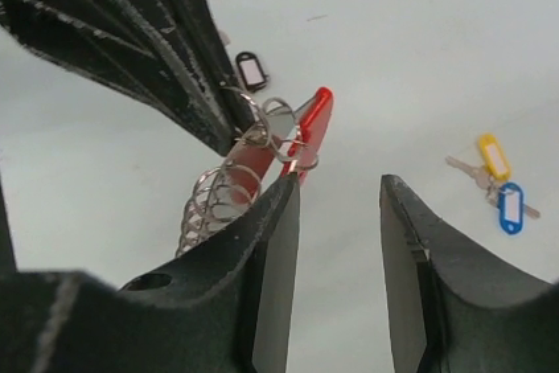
Question: Where should a robot be, left or right of the yellow tag at (490, 151), to push it away from the side edge of the picture it's nearest?
Answer: right

Question: If an object at the centre and the yellow tag at (490, 151) were listed from right to left, would the yellow tag at (490, 151) be listed after or before the centre object?
Answer: before

Question: If the blue tag at (512, 197) were pushed a little toward the right edge of the frame, would it get farther from the centre?
Answer: yes

